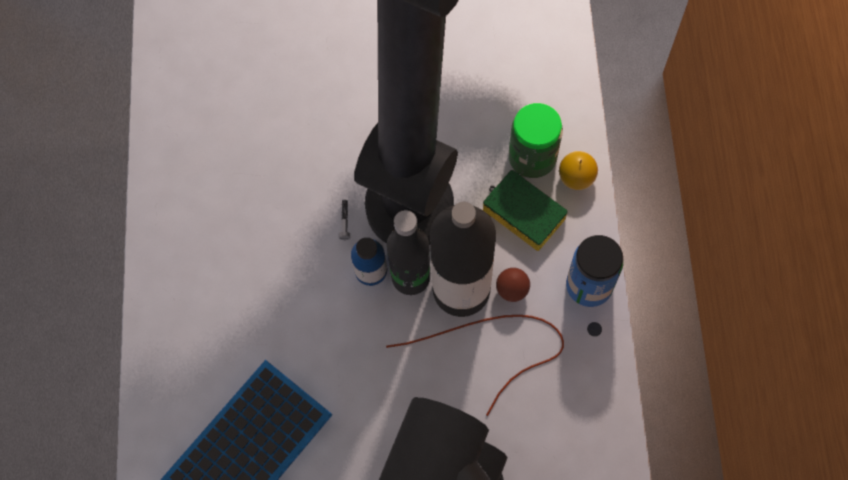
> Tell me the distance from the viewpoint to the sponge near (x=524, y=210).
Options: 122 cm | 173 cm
173 cm
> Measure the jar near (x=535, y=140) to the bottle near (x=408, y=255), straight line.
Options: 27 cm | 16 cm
27 cm
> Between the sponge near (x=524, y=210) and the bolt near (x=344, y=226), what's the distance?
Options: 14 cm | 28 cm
28 cm
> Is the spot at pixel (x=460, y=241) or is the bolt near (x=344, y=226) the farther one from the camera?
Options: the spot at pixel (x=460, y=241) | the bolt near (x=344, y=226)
the bolt near (x=344, y=226)
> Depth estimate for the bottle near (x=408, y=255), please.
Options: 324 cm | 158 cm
158 cm
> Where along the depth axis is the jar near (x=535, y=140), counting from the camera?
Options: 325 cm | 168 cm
168 cm
